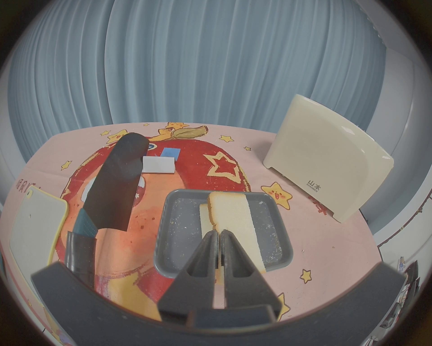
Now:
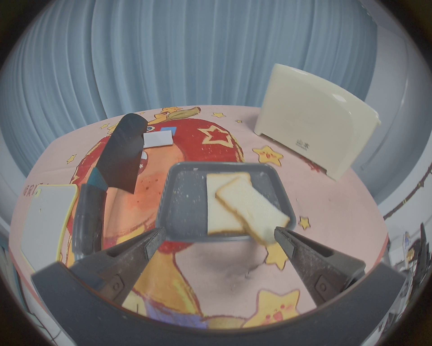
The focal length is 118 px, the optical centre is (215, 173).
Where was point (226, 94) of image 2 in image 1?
[234, 113]
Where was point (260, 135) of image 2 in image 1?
[269, 168]
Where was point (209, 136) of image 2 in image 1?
[215, 166]
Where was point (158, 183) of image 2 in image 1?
[155, 222]
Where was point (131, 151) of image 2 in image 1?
[126, 179]
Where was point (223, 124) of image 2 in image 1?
[230, 151]
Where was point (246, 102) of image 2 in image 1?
[252, 123]
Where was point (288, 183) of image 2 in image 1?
[296, 231]
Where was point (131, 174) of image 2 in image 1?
[124, 210]
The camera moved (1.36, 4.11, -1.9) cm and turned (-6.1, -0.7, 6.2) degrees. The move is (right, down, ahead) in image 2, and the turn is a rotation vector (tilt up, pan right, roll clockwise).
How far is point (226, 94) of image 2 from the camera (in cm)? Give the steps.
Match in image 1: (234, 113)
Lens distortion: too large to triangulate
Depth by eye ≈ 81.7 cm
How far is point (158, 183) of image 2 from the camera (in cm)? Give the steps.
Match in image 1: (155, 222)
Lens distortion: too large to triangulate
Depth by eye ≈ 15.7 cm
